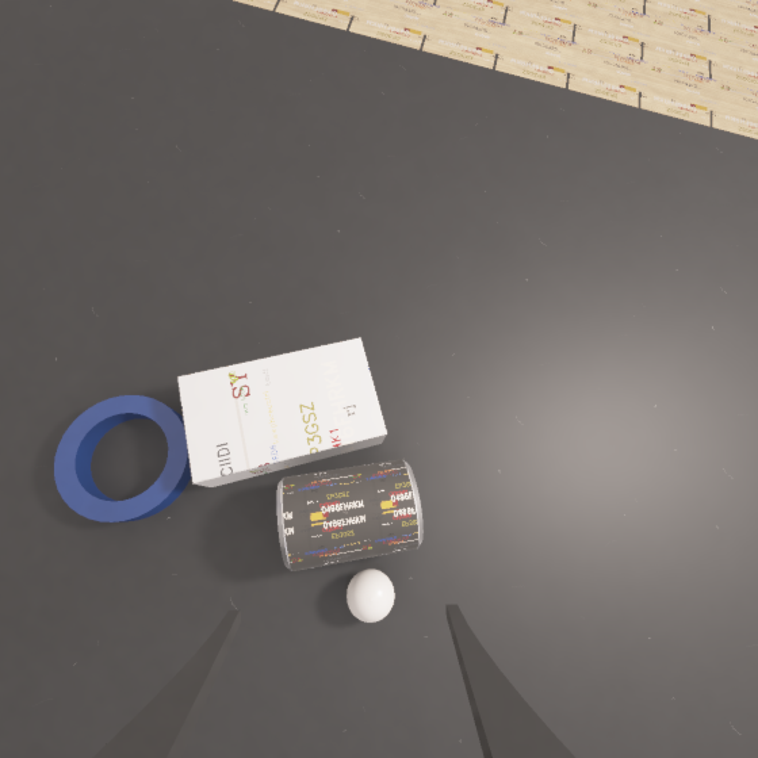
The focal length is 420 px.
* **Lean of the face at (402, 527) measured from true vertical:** 62 deg
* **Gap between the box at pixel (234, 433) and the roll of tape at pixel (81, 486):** 0.8 cm
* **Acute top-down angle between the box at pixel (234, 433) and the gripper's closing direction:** 14 deg
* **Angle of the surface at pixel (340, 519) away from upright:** 85 deg
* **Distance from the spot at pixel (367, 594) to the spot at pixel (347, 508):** 7.6 cm
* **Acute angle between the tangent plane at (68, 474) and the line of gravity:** 88 deg
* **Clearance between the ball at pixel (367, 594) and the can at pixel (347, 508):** 1.3 cm
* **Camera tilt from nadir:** 18 deg
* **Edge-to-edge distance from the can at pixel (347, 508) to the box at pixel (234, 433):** 1.2 cm
